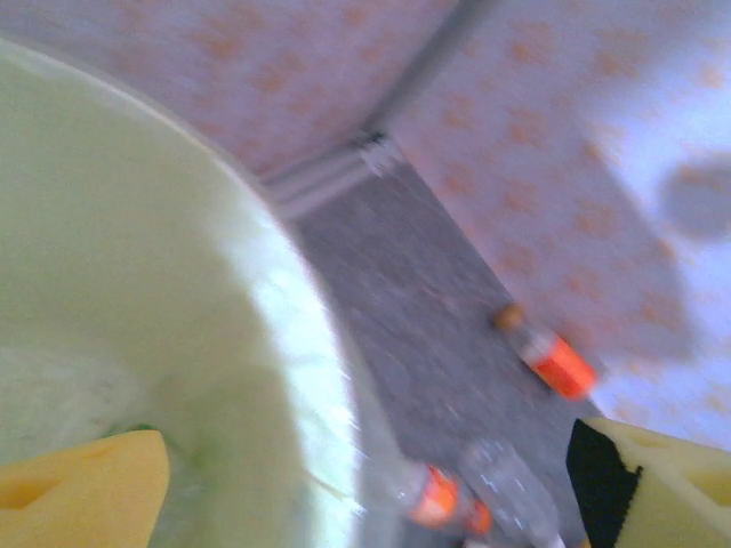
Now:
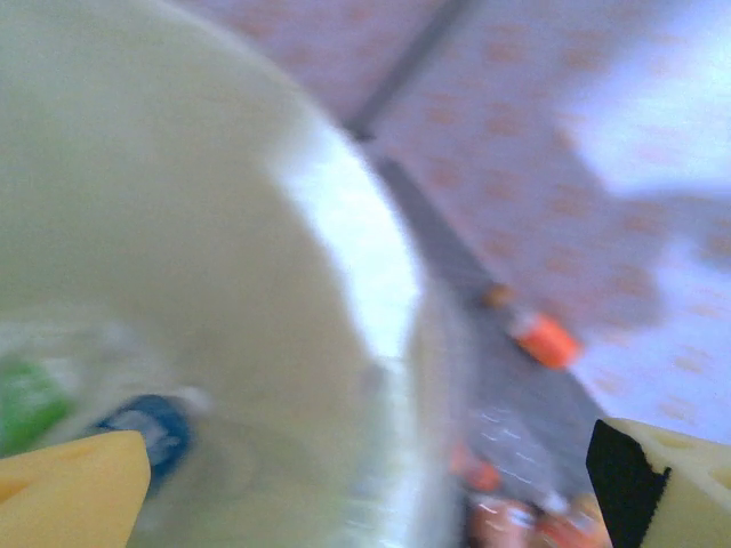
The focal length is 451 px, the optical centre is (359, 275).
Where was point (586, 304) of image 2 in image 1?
[607, 329]
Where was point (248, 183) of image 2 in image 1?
[182, 245]
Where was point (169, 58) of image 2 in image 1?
[65, 115]
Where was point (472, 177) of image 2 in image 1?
[489, 186]
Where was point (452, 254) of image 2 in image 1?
[464, 268]
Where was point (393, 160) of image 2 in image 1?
[405, 163]
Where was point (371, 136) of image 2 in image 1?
[382, 135]
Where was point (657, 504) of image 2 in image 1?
on the gripper
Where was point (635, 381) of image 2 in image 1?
[658, 415]
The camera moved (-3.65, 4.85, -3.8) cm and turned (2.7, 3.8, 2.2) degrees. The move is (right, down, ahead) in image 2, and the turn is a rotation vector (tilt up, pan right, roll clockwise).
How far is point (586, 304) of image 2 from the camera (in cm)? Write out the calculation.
Same point in image 1: (607, 329)
Lens distortion: small
Corrected for the turn = (607, 329) rotated by (-2.7, -3.8, -2.2) degrees = (573, 340)
Parallax in y = 340 - 304 = 36 px
Pixels from centre = 340 - 275 = 65 px
Depth = (focal length * move down - pixels from centre * move ahead) / parallax = (451 * 4.85 - 65 * (-3.8)) / 36 = (2187.35 - (-247)) / 36 = 2434.35 / 36 = 67.6 cm
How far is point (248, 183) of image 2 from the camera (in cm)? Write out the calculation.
Same point in image 1: (182, 245)
Lens distortion: small
Corrected for the turn = (182, 245) rotated by (-2.7, -3.8, -2.2) degrees = (146, 273)
Parallax in x = 146 - 248 = -102 px
Pixels from centre = 146 - 359 = -213 px
Depth = (focal length * move right - pixels from centre * move ahead) / parallax = (451 * (-3.65) - (-213) * (-3.8)) / (-102) = (-1646.15 - 809.4) / (-102) = -2455.55 / (-102) = 24.1 cm
